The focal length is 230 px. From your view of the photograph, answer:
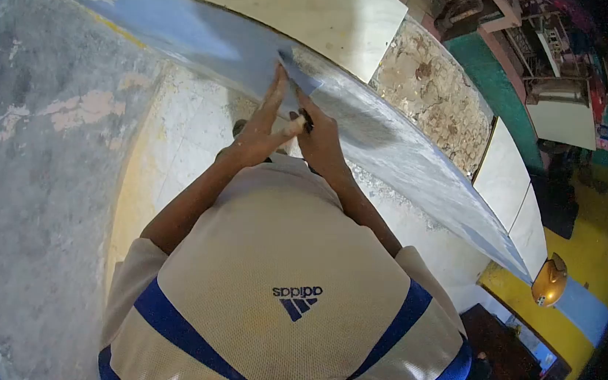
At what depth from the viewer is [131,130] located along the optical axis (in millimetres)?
1151

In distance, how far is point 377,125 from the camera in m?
0.45

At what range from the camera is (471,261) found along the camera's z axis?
2.01 meters

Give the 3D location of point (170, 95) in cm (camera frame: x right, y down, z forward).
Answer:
(-91.1, -65.8, 126.4)

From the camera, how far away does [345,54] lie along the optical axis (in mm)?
269

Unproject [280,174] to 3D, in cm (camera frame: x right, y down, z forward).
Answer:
(-4.6, -3.1, 44.2)

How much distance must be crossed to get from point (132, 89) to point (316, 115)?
1220mm

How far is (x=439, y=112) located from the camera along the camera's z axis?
0.32 m

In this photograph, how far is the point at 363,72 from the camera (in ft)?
0.91

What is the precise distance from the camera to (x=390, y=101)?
304 millimetres

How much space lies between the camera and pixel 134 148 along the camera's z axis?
4.220ft

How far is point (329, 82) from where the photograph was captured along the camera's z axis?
1.156 ft

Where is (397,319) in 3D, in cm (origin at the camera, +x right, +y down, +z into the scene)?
(8.7, 11.7, 16.8)
